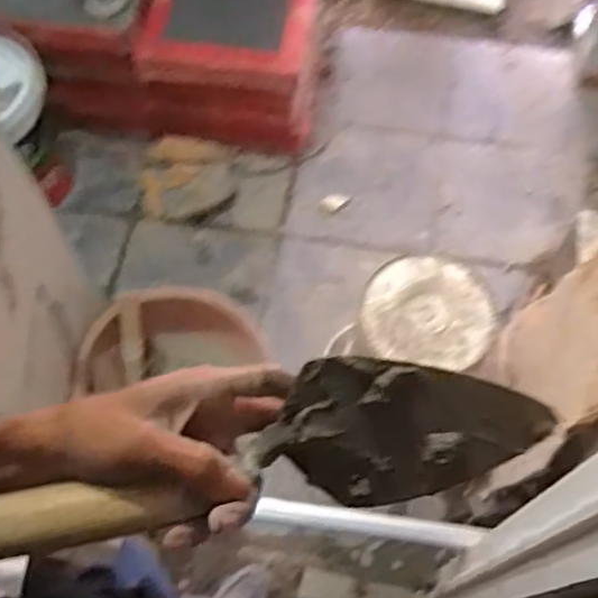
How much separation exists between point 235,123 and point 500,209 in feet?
2.431

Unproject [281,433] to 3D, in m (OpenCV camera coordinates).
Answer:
(-0.009, 0.071, 0.358)

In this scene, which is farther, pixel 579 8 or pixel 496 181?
pixel 579 8

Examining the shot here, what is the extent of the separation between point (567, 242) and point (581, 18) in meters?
1.098

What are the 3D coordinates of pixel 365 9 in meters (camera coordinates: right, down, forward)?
(0.237, -1.022, 2.428)

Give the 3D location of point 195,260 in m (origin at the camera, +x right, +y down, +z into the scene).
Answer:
(-0.266, -0.098, 1.791)

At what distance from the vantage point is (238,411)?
0.364 meters

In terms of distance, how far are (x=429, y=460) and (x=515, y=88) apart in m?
1.894

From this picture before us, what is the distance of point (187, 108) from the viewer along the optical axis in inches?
70.64

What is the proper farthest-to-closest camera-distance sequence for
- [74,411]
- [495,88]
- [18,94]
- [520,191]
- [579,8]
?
1. [579,8]
2. [495,88]
3. [520,191]
4. [18,94]
5. [74,411]

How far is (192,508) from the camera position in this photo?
1.081 ft

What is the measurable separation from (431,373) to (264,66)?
1.447 meters

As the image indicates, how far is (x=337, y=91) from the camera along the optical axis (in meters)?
1.972

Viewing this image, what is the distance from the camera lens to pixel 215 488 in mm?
325

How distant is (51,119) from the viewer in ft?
5.217

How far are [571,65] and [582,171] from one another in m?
0.365

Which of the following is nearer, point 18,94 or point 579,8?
point 18,94

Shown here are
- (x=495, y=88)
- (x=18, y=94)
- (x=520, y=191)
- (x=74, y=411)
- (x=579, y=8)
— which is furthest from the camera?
(x=579, y=8)

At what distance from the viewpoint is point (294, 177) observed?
6.025 feet

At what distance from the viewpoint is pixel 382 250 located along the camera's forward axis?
172.1 cm

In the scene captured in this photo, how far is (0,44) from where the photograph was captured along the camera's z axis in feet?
5.156

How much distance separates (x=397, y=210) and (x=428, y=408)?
5.044 ft

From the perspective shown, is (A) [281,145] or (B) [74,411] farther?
(A) [281,145]
